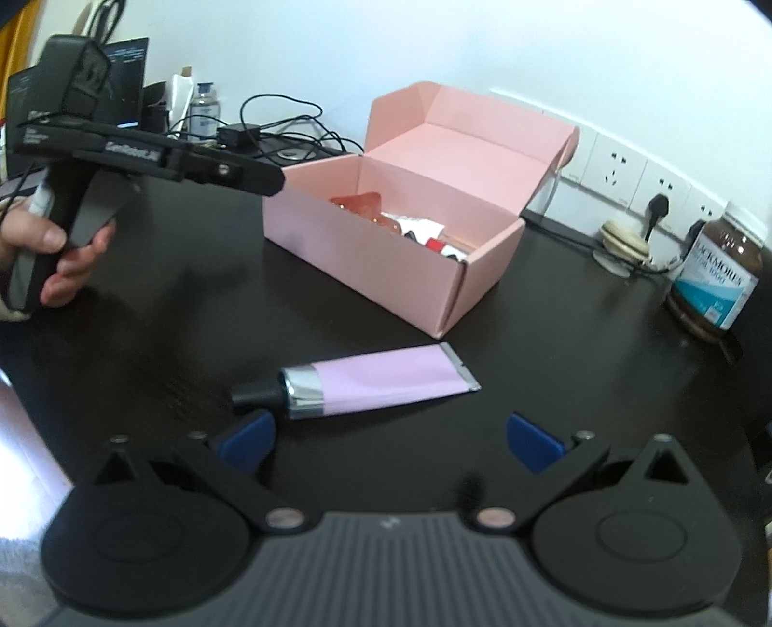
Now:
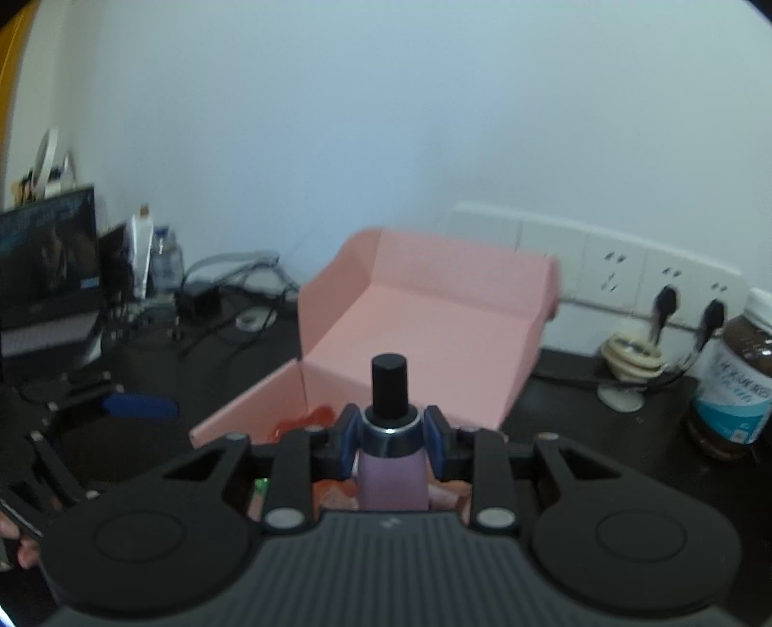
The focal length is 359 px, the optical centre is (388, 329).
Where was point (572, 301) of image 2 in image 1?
[578, 185]
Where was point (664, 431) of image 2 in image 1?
[647, 298]
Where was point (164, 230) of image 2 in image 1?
[207, 86]
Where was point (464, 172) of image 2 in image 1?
[502, 64]
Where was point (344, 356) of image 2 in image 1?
[396, 156]
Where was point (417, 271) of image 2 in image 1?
[458, 116]
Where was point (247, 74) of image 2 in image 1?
out of view
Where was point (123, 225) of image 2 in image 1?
[164, 83]
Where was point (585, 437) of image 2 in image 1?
[581, 275]
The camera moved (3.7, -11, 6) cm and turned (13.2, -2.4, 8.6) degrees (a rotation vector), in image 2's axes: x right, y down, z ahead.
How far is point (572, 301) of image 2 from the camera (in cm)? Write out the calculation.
Match in image 1: (578, 185)
Lens distortion: too large to triangulate
Estimated depth ≈ 40.6 cm
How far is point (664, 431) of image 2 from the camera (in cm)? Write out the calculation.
Match in image 1: (647, 298)
Lens distortion: too large to triangulate
Estimated depth ≈ 27.3 cm
